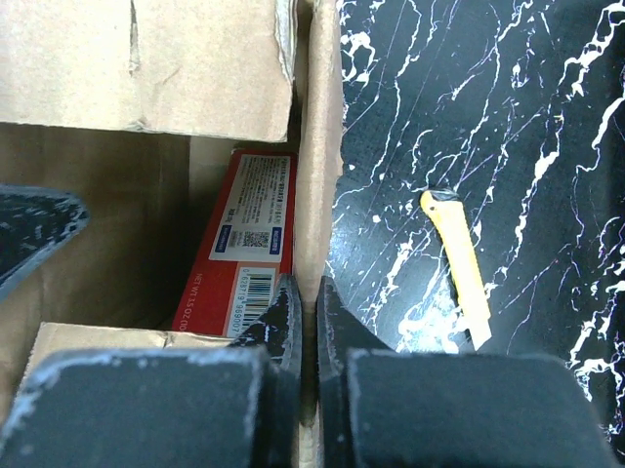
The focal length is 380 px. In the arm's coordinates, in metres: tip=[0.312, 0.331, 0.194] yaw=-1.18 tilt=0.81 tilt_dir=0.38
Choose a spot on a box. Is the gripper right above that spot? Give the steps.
Box: at (144, 82)
Going straight down, the gripper lands at: (311, 287)
Gap right in the image ≈ -0.045 m
Gap up in the image ≈ 0.065 m
Image right, in the arm's axes = (cos(yaw), sin(yaw)) = (cos(-1.18), sin(-1.18)) = (0.381, -0.925)
Image up, in the arm's axes = (-sin(yaw), cos(yaw)) = (0.925, 0.381)
Move = gap right × image right + gap up × image up = -0.045 × (0.381, -0.925) + 0.065 × (0.925, 0.381) = (0.043, 0.066) m
Target = tip + move = (0.312, 0.331) + (0.043, 0.066) = (0.355, 0.397) m
Distance to move = √(0.043² + 0.066²) = 0.079 m
Lined up (within 0.02 m)? 0.079 ≥ 0.02, so no
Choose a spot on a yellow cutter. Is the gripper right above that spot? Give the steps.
Yellow cutter: at (441, 204)
Going straight down, the gripper lands at: (311, 287)
Gap right in the image ≈ 0.112 m
Gap up in the image ≈ 0.038 m
Image right, in the arm's axes = (cos(yaw), sin(yaw)) = (cos(-1.18), sin(-1.18)) = (0.381, -0.925)
Image up, in the arm's axes = (-sin(yaw), cos(yaw)) = (0.925, 0.381)
Move = gap right × image right + gap up × image up = 0.112 × (0.381, -0.925) + 0.038 × (0.925, 0.381) = (0.078, -0.089) m
Target = tip + move = (0.312, 0.331) + (0.078, -0.089) = (0.390, 0.242) m
Distance to move = √(0.078² + (-0.089)²) = 0.118 m
Lined up (within 0.02 m)? 0.118 ≥ 0.02, so no
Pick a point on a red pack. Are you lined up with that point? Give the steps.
Red pack: at (246, 249)
Going straight down, the gripper lands at: (311, 287)
Gap right in the image ≈ -0.033 m
Gap up in the image ≈ 0.012 m
Image right, in the arm's axes = (cos(yaw), sin(yaw)) = (cos(-1.18), sin(-1.18)) = (0.381, -0.925)
Image up, in the arm's axes = (-sin(yaw), cos(yaw)) = (0.925, 0.381)
Move = gap right × image right + gap up × image up = -0.033 × (0.381, -0.925) + 0.012 × (0.925, 0.381) = (-0.001, 0.035) m
Target = tip + move = (0.312, 0.331) + (-0.001, 0.035) = (0.311, 0.366) m
Distance to move = √((-0.001)² + 0.035²) = 0.035 m
Lined up (within 0.02 m)? 0.035 ≥ 0.02, so no
